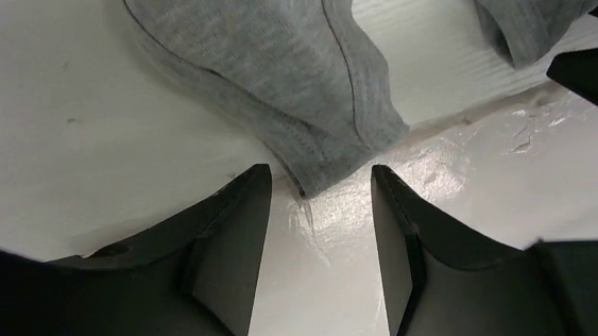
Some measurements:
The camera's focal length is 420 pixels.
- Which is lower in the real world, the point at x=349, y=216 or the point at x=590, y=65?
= point at x=349, y=216
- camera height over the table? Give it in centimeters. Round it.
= 14
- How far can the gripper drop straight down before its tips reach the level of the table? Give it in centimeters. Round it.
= 2
